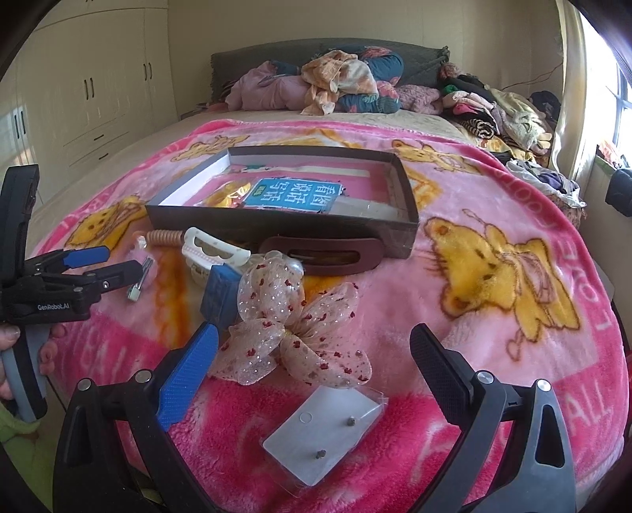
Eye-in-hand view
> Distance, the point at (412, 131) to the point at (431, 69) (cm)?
Estimated: 141.0 cm.
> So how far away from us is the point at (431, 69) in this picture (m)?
Roughly 1.319 m.
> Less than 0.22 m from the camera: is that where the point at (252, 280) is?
Yes.
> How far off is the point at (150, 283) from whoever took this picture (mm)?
Approximately 199 mm.
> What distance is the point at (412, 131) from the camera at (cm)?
Around 67.5 cm.
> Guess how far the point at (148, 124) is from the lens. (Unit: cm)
190.7 cm from the camera.
